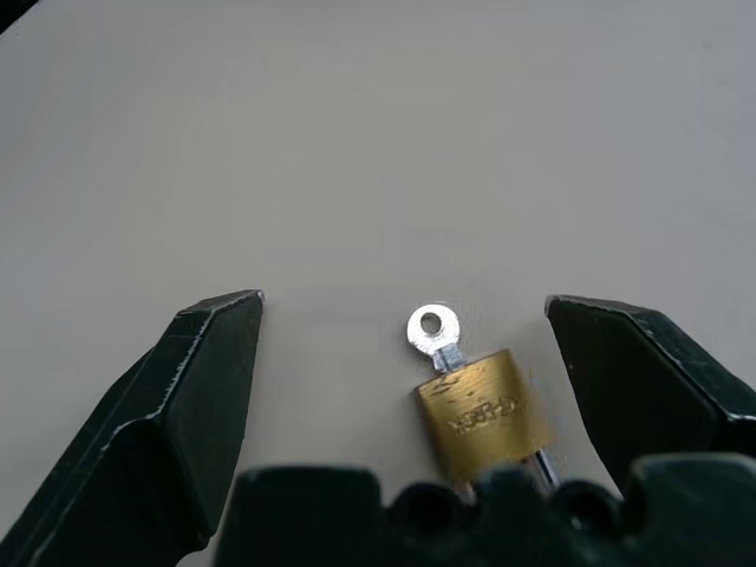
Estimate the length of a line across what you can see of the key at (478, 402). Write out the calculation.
Physical size: about 2.2 cm
Edges: (427, 422), (525, 384)
Size in the image = sqrt((525 - 427)^2 + (422 - 384)^2) = 105 px
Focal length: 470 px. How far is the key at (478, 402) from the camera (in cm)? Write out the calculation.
Depth = focal length * physical size / size in the image = 470 * 2.2 / 105 = 9.8 cm
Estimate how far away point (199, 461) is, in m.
0.066
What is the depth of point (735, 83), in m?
0.135
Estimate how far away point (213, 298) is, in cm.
10.1
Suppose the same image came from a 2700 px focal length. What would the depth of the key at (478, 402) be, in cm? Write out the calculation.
Depth = focal length * physical size / size in the image = 2700 * 2.2 / 105 = 56.6 cm
